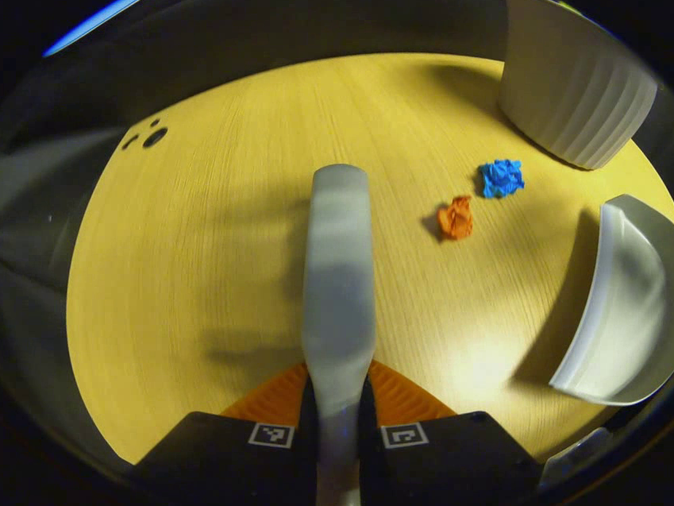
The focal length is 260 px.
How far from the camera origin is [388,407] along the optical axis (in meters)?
0.084

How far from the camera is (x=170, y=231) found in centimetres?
21.4

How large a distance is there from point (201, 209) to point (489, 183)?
0.892ft

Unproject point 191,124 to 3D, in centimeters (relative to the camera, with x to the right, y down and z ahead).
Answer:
(-20.9, -20.9, 27.7)

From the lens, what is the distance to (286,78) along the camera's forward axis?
0.289 meters

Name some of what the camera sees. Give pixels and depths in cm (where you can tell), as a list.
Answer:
- orange paper scrap (456, 218): 17.8 cm
- wooden desktop (206, 258): 19.8 cm
- small pale broom (338, 274)
- white ribbed garbage bin (571, 83)
- dustpan (627, 306)

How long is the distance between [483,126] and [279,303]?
0.988 ft

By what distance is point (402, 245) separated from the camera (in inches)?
7.38

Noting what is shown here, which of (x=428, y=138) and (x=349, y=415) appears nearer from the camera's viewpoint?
(x=349, y=415)

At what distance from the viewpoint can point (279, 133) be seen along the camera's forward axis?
24.0 cm

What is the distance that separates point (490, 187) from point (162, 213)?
32.9cm

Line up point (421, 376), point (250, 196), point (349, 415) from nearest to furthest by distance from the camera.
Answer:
point (349, 415) < point (421, 376) < point (250, 196)

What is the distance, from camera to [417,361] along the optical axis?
158mm

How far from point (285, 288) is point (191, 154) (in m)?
0.225

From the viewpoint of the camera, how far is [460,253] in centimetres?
18.2

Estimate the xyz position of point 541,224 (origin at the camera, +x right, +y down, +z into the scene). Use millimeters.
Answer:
(192, -29, 181)

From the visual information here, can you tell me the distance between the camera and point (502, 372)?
143mm

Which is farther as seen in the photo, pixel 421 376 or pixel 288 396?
pixel 421 376
